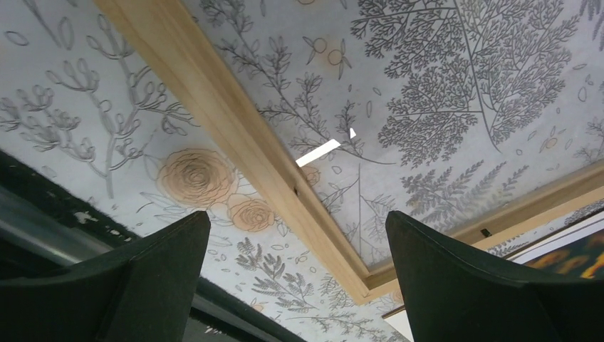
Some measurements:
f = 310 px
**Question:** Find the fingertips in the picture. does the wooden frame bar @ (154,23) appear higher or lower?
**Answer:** higher

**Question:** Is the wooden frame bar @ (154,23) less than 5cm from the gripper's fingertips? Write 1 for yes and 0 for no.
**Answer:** 0

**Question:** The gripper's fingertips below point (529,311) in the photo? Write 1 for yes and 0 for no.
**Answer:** 0

